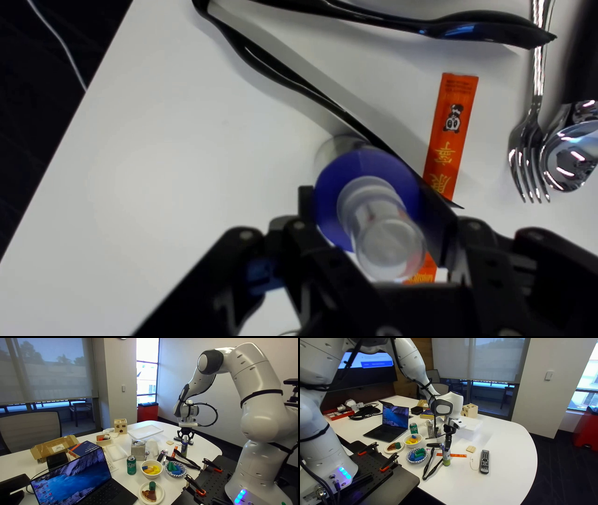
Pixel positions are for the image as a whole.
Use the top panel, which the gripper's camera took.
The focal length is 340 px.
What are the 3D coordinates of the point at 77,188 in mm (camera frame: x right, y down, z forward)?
(-209, 19, 321)

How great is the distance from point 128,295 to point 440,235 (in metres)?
0.32

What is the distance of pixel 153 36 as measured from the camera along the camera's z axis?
0.29 meters

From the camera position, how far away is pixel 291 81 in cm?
28.7

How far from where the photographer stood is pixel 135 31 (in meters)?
0.29

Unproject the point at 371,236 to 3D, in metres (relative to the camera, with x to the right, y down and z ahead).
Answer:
(0.024, 0.024, 0.119)

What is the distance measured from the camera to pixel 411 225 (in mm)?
120

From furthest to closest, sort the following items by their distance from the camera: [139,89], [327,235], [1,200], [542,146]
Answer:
[1,200]
[139,89]
[542,146]
[327,235]

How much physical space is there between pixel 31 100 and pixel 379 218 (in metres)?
1.01

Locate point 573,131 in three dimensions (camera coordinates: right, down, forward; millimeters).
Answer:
(210, -30, 264)

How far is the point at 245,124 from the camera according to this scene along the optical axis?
0.30 m

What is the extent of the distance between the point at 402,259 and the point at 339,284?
40 mm

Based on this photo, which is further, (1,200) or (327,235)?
(1,200)

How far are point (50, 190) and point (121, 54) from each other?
14.6 cm

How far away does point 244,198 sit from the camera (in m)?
0.31

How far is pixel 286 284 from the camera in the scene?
122mm

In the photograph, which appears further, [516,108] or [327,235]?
[516,108]

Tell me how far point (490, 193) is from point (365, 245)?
0.23 metres

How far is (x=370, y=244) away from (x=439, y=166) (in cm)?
20.6

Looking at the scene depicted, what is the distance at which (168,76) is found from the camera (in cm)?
29.9

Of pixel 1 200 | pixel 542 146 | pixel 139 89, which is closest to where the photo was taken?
pixel 542 146

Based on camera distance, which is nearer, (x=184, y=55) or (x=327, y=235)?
(x=327, y=235)

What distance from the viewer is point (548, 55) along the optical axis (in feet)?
0.91
